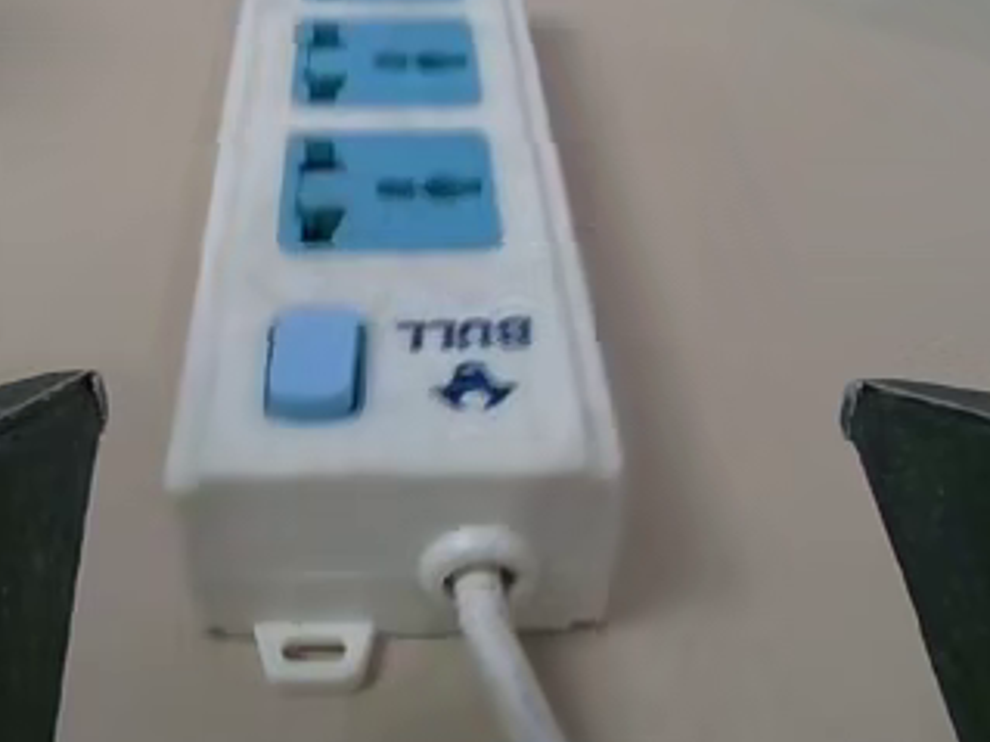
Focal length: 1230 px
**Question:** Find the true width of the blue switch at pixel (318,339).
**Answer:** 1.2cm

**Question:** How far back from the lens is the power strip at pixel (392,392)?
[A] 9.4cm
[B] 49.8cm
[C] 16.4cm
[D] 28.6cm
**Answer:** [C] 16.4cm

